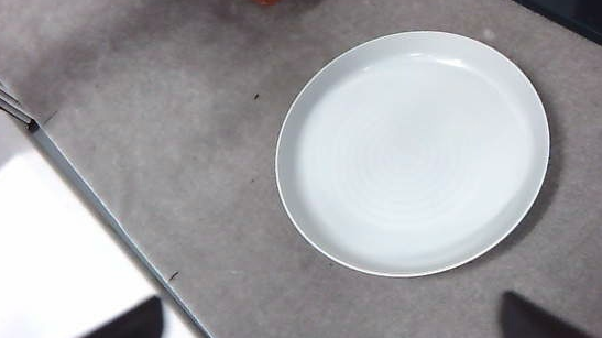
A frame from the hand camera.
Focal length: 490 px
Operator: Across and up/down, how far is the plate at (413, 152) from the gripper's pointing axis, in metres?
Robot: Move the gripper 0.058m to the right and 0.031m down.
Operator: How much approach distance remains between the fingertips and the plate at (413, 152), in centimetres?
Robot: The plate at (413, 152) is 23.2cm ahead.
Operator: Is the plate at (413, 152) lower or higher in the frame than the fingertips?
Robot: In the frame, the plate at (413, 152) appears higher than the fingertips.
